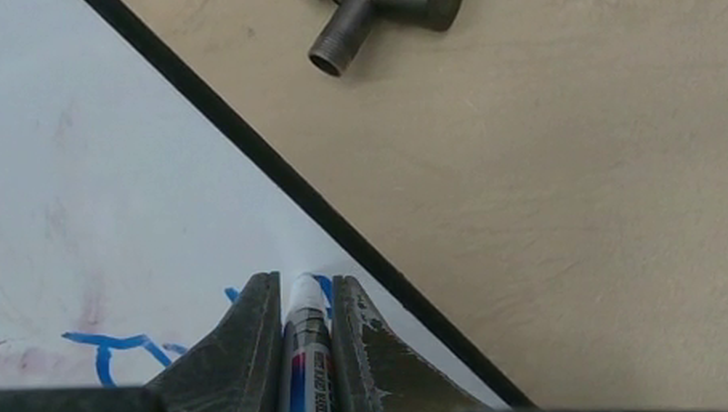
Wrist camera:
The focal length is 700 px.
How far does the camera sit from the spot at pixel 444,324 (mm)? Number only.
203
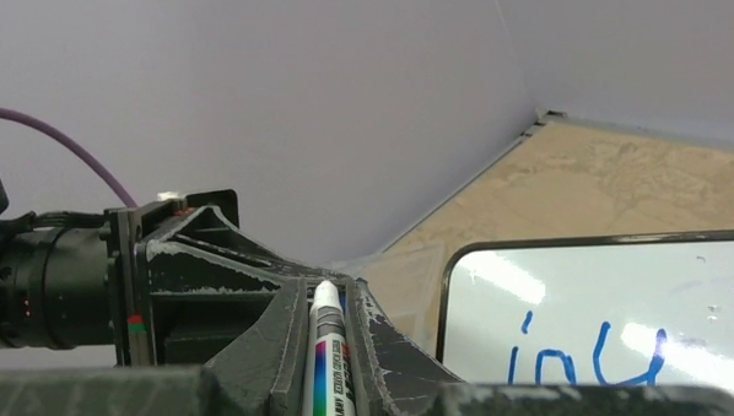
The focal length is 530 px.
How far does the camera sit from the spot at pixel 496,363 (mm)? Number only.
95
